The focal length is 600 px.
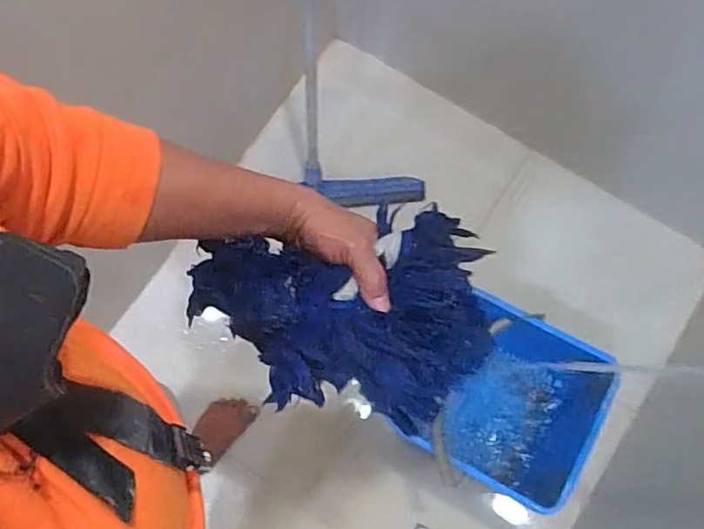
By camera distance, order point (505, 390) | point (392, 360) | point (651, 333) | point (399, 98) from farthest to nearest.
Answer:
point (399, 98) > point (651, 333) > point (505, 390) > point (392, 360)

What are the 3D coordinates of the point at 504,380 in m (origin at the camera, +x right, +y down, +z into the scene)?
(0.310, 0.239, 1.221)

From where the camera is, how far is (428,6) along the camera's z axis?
138.1 cm

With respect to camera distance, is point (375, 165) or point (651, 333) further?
point (375, 165)

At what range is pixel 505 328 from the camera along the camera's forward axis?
1.103 metres

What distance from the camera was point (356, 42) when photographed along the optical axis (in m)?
1.532

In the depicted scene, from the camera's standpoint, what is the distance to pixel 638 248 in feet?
4.641

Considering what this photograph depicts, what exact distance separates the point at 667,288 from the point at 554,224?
27.8 centimetres

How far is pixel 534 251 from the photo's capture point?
144.6cm

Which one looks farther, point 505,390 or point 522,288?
point 522,288

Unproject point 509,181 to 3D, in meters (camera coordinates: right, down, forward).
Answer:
(0.371, -0.191, 1.475)

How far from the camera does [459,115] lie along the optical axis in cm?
152.1

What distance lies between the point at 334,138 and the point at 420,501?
895mm

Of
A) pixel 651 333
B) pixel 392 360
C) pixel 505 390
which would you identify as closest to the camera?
pixel 392 360

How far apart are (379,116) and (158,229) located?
1.122 metres

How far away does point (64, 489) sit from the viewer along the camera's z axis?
280mm

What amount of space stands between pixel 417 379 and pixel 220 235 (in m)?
0.214

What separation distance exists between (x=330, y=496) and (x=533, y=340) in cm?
57.6

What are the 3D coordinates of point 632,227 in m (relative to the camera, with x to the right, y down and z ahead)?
(0.644, -0.079, 1.442)

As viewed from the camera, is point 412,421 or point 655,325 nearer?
point 412,421

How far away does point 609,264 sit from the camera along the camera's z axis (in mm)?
1418

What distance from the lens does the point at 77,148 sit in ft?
1.366

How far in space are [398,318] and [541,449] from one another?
32.54 inches
